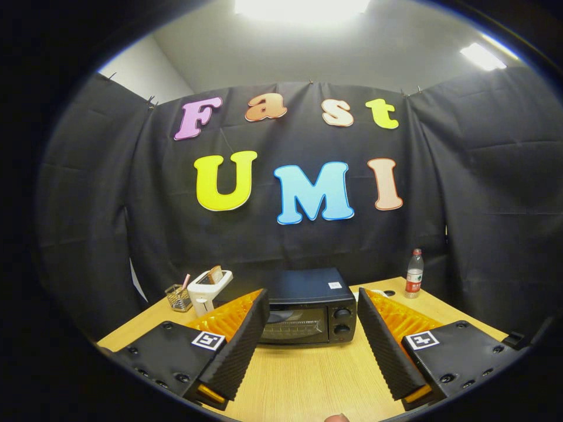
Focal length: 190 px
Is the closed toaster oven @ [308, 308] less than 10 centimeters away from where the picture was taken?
No.
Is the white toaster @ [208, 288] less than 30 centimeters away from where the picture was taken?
No.
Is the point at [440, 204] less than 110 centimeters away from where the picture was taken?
Yes.
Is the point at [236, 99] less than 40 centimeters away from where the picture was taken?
No.
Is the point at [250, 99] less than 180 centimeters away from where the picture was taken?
Yes.
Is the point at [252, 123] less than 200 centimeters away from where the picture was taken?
Yes.
